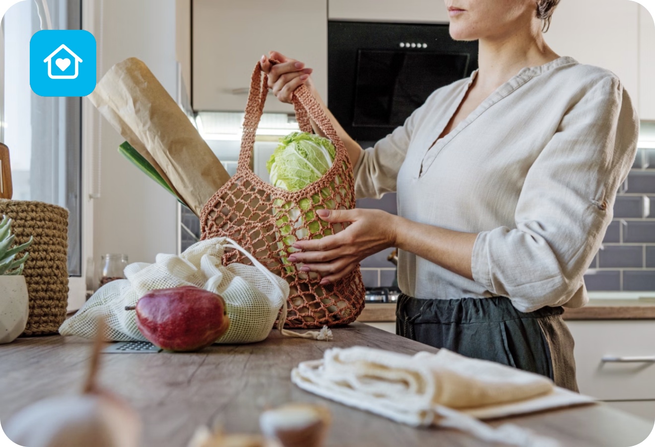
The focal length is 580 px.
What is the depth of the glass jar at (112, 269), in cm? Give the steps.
Edge pixels: (105, 254), (105, 284)
Real size ≈ 7.5 cm
Size in pixels = 284 - 254 = 30 px
Depth = focal length · real size / size in pixels = 580 · 7.5 / 30 = 145.0 cm
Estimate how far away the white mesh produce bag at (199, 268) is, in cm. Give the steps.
Edge pixels: (58, 331), (331, 331)
Real size ≈ 30.6 cm
Size in pixels = 331 - 58 = 273 px
Depth = focal length · real size / size in pixels = 580 · 30.6 / 273 = 65.0 cm
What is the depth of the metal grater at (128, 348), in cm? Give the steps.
Edge pixels: (103, 349), (161, 349)
Real size ≈ 5.9 cm
Size in pixels = 161 - 103 = 58 px
Depth = focal length · real size / size in pixels = 580 · 5.9 / 58 = 59.0 cm
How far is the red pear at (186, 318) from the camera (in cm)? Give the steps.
Edge pixels: (136, 319), (229, 320)
Real size ≈ 9.1 cm
Size in pixels = √((229 - 136)² + (320 - 319)²) = 93 px
Depth = focal length · real size / size in pixels = 580 · 9.1 / 93 = 56.8 cm
